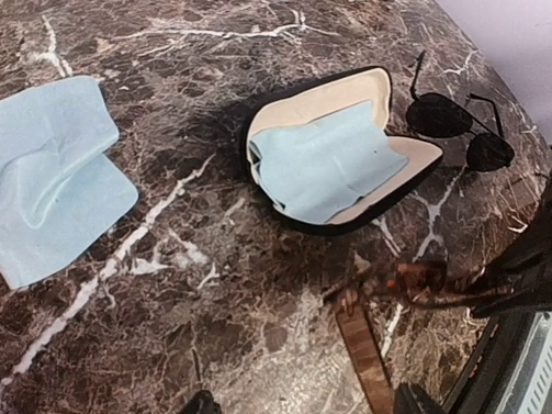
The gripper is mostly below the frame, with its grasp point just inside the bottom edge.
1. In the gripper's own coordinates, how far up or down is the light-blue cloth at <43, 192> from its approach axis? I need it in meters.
0.026 meters up
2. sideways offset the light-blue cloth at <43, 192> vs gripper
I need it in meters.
0.138 meters left
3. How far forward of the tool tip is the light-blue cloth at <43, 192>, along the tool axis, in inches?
approximately 3.6 inches
